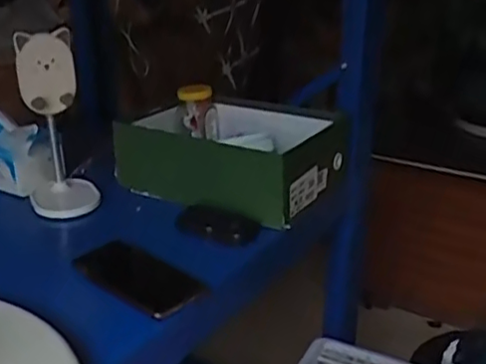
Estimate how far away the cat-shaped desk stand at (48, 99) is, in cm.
91.4
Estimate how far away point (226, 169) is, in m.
0.952
